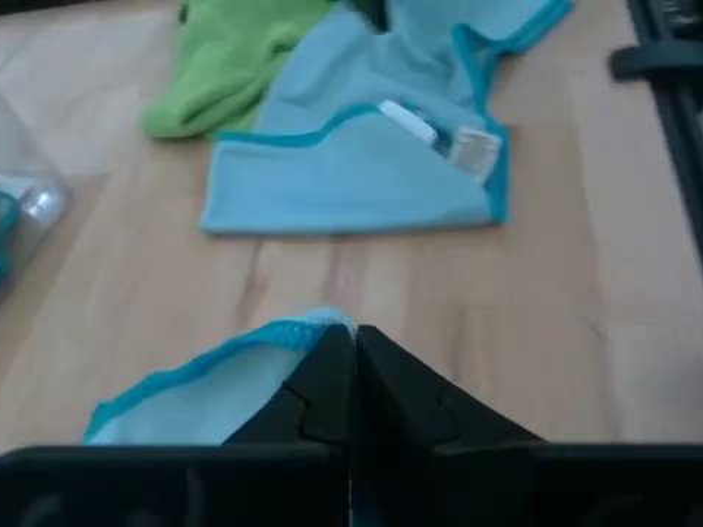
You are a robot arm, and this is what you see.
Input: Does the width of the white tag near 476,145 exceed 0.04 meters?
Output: No.
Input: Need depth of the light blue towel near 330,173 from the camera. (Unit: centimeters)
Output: Estimated at 30.7 centimeters.
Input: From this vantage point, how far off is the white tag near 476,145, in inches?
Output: I'd estimate 10.7 inches.
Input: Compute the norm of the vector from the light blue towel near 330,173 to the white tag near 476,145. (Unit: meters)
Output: Roughly 0.091 meters.
